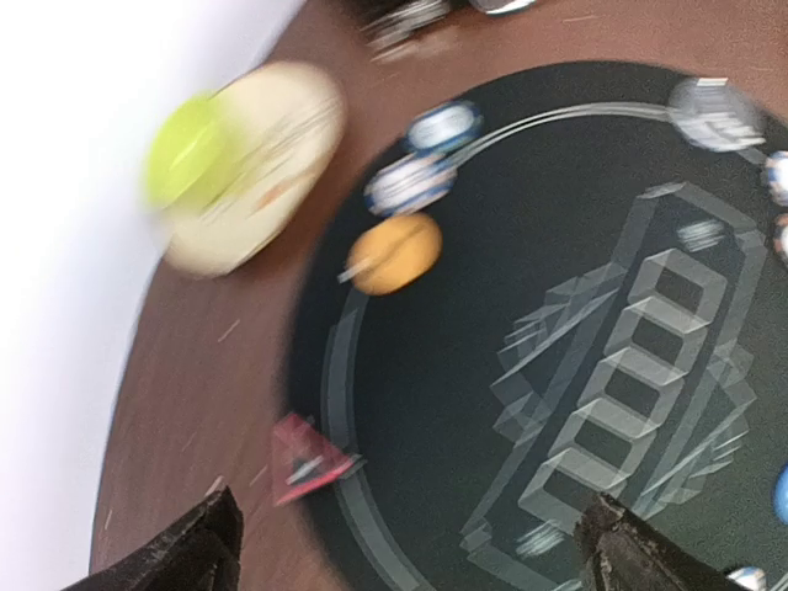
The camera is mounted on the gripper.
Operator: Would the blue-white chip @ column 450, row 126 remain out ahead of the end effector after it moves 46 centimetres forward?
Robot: no
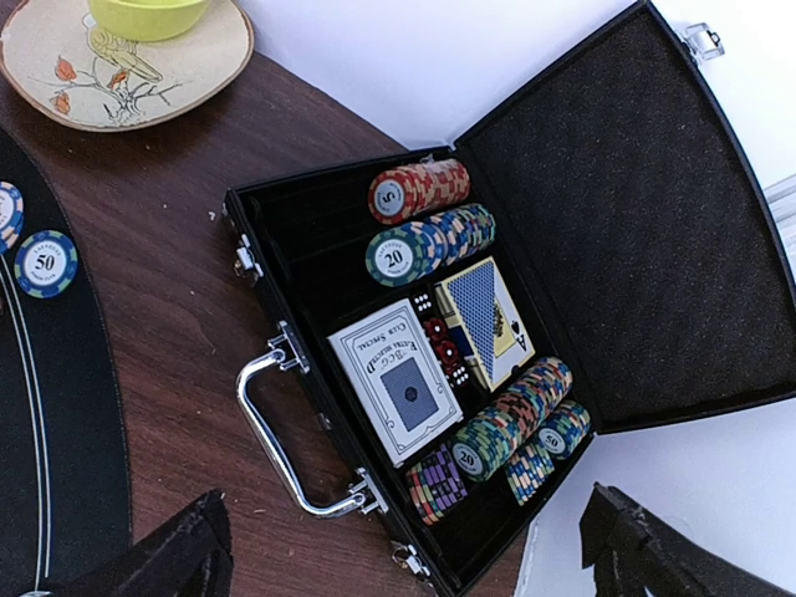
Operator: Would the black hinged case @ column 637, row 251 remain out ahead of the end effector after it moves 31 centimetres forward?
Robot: no
